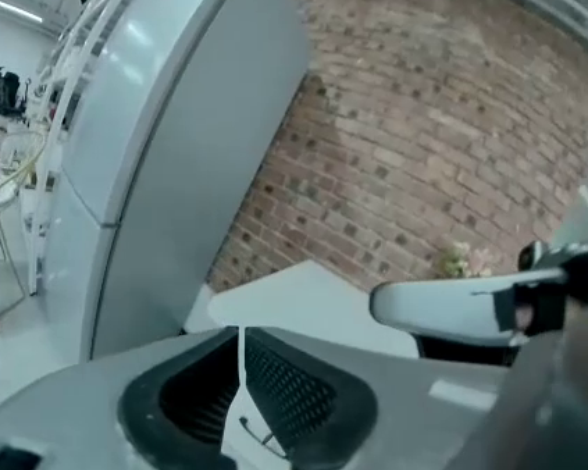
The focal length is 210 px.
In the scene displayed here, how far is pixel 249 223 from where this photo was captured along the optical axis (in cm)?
88.7

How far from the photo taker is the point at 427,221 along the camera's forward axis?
712 mm

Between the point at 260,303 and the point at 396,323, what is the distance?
0.894 feet

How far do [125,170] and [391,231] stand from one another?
2.670ft

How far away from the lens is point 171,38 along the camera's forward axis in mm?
278

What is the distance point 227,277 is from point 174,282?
267mm

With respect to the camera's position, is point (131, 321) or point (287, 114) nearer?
point (131, 321)

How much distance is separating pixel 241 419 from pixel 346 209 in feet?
2.292

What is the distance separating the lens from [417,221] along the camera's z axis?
0.721m

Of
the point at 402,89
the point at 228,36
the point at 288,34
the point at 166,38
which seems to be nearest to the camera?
the point at 166,38

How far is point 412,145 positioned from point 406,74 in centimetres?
31.5

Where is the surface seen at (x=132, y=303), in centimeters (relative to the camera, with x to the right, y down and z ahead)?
(-51.3, 23.8, 53.9)

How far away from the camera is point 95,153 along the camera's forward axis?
1.136 feet

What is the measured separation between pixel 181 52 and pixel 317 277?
684 millimetres

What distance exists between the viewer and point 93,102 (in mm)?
362

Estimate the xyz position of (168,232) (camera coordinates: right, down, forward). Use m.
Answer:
(-0.366, -0.004, 0.547)

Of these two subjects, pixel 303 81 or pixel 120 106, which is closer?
pixel 120 106

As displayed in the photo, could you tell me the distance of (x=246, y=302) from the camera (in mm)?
329

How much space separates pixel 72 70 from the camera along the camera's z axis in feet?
1.130

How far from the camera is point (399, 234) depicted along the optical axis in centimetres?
73.8

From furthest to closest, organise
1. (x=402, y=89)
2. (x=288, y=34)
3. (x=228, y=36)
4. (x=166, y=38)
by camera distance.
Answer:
(x=402, y=89) → (x=288, y=34) → (x=228, y=36) → (x=166, y=38)

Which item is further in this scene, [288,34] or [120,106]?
[288,34]

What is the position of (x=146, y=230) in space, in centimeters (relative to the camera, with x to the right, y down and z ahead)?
(-38.5, -1.0, 46.5)
